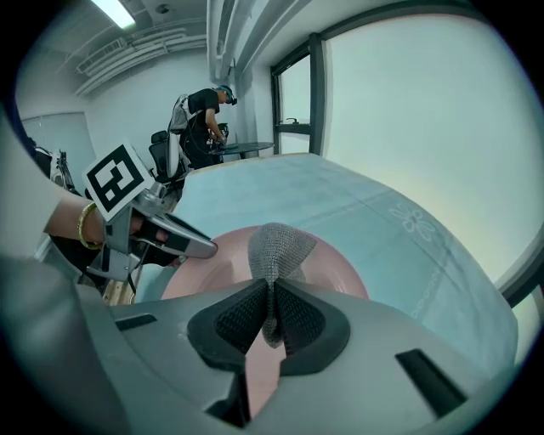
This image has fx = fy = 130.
Now determine: the point at x=270, y=151 or the cloth near x=276, y=245, which is farther from the camera?
the point at x=270, y=151

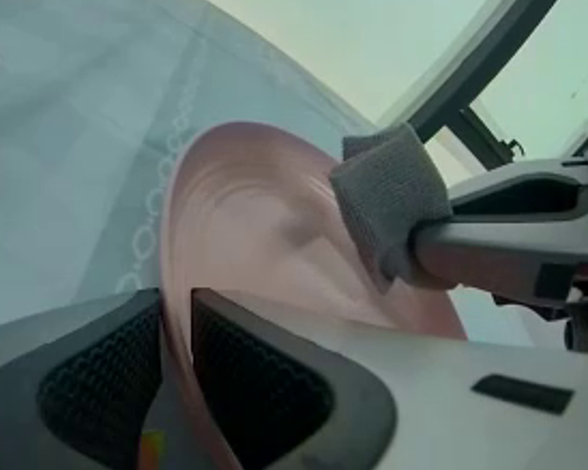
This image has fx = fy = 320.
Now determine: the point at x=320, y=52 or the plate near x=267, y=230, which is farther from the camera?
the point at x=320, y=52

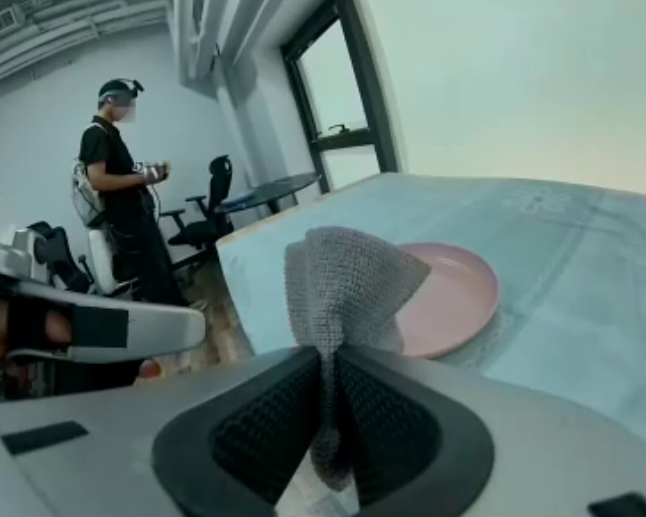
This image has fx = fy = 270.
Now determine: the point at x=495, y=341 or the grey cloth near x=343, y=275, which is farther from the camera?
the point at x=495, y=341

